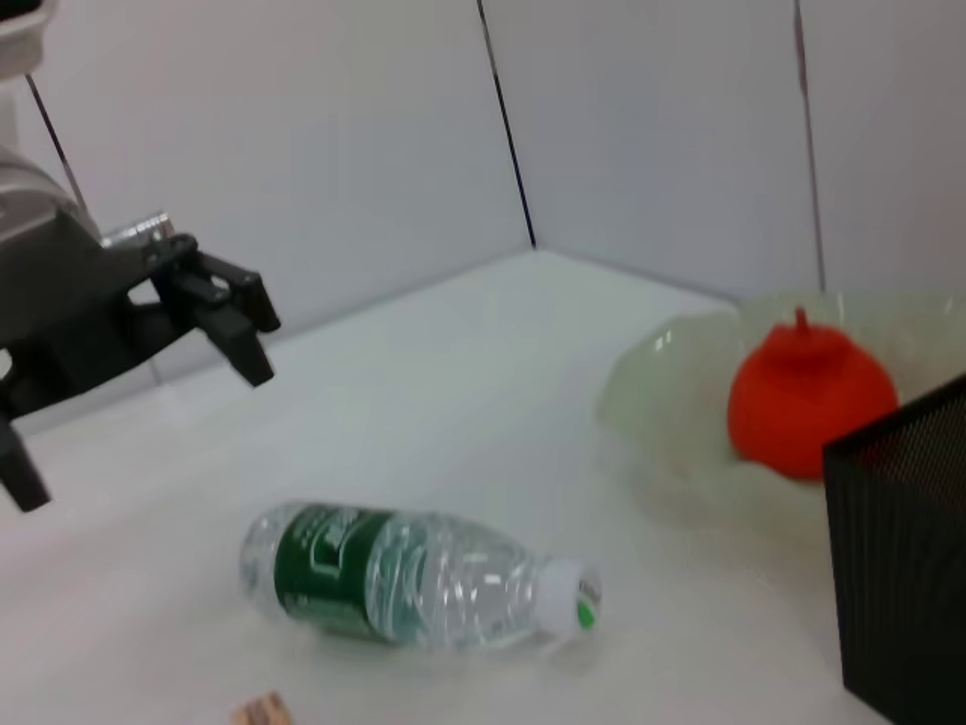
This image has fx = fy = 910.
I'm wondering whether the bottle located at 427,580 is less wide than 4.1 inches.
yes
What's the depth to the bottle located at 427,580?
0.404 metres.
